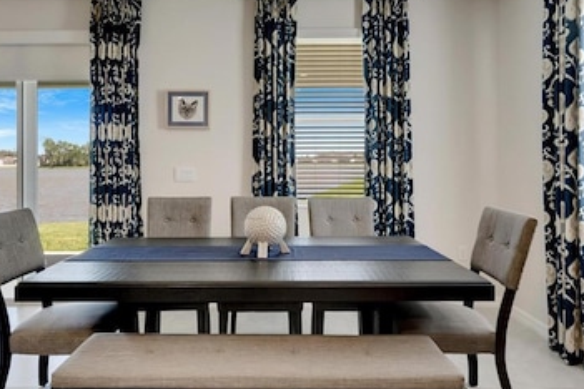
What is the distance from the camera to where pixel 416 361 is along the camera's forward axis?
1.85m

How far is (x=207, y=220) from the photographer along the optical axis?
3265 mm

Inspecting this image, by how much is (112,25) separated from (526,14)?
316cm

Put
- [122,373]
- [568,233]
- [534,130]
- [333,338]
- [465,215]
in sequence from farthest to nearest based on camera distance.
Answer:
1. [465,215]
2. [534,130]
3. [568,233]
4. [333,338]
5. [122,373]

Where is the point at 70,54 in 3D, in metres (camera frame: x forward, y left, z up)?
(4.04, 1.86, 1.18)

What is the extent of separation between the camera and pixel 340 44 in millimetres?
4167

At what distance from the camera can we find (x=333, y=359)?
6.10 feet

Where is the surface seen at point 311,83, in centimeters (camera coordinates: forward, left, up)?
(420, -16, 95)

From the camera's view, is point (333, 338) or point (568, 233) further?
point (568, 233)

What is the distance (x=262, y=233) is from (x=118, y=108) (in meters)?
2.11

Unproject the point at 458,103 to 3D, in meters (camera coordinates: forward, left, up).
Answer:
(4.18, -1.37, 0.76)

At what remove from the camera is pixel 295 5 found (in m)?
3.96

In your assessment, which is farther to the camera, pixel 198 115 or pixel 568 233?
pixel 198 115

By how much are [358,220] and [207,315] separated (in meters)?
1.24

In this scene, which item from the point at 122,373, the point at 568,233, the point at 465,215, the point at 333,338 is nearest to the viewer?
the point at 122,373

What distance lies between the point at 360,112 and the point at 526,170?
1.33 metres

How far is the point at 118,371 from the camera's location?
1.75 meters

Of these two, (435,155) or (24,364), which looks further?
(435,155)

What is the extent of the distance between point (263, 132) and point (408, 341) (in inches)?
90.8

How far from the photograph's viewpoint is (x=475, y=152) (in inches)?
166

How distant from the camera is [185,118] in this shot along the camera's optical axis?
4.07 meters

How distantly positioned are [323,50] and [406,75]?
28.8 inches

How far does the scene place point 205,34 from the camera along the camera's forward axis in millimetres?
4027
